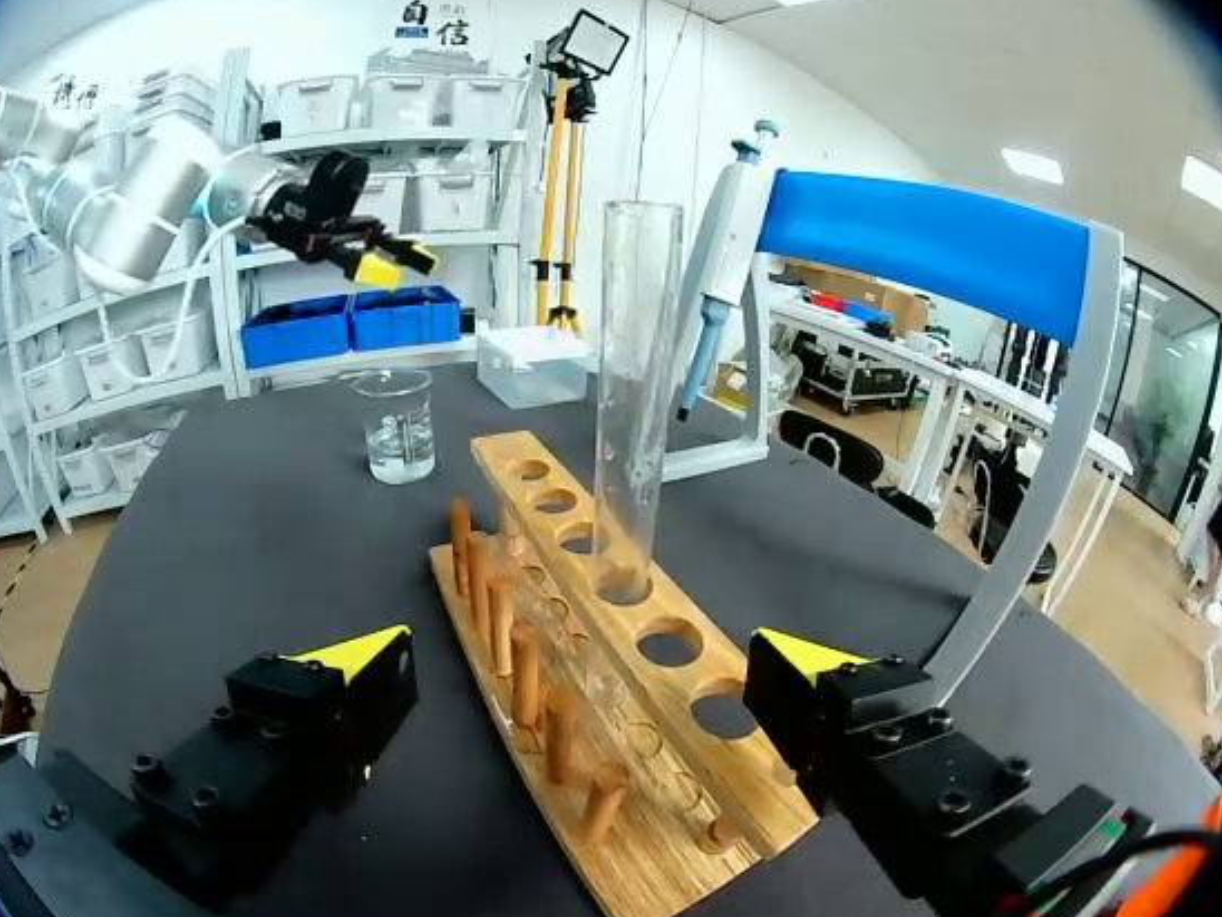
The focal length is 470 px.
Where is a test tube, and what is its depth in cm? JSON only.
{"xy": [643, 233], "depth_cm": 10.3}
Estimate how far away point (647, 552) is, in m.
0.153
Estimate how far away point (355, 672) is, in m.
0.081
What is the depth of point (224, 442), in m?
0.423
